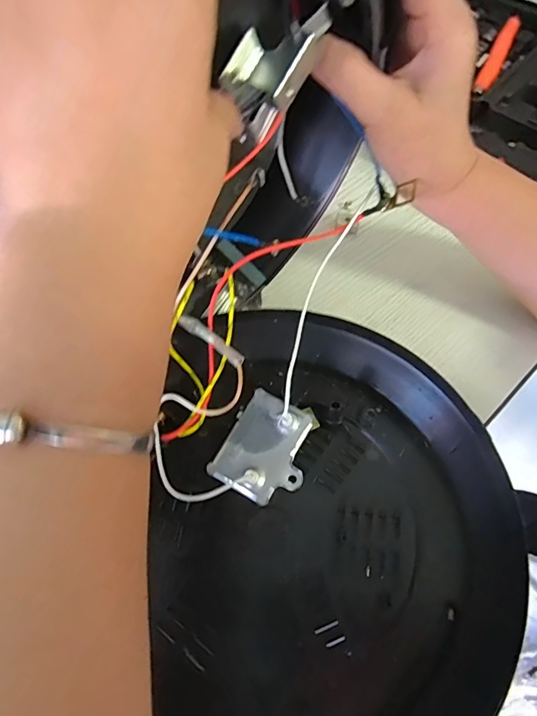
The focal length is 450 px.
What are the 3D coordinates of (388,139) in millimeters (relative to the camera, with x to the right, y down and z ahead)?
(63, -112, 241)

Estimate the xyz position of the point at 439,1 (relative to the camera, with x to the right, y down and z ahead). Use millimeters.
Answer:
(79, -162, 216)

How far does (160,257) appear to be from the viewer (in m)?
0.147

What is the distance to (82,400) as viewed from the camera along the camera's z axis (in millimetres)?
120

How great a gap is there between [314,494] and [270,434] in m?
0.045

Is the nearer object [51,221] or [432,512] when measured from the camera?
[51,221]

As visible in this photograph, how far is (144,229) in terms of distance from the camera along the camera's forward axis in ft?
0.469

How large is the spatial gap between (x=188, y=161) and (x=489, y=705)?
0.819ft

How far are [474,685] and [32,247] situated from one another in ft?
0.814

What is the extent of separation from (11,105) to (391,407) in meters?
0.238

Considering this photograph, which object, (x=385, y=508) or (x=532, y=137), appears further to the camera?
(x=532, y=137)

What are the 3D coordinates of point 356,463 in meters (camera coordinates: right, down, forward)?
(0.054, 0.066, 0.271)

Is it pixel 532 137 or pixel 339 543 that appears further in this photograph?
pixel 532 137

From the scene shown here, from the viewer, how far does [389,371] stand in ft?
0.945

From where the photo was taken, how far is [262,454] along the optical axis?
0.270 metres

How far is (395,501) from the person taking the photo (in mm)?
257

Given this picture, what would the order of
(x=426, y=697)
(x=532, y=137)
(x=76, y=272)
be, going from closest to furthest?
(x=76, y=272) → (x=426, y=697) → (x=532, y=137)

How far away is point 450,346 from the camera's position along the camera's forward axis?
1.057 feet

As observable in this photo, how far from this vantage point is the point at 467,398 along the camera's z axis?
301mm

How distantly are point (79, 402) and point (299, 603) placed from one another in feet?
0.585

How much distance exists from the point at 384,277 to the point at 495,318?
3.48 inches

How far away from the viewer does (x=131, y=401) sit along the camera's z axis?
13.3 centimetres

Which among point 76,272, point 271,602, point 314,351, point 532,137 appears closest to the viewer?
point 76,272
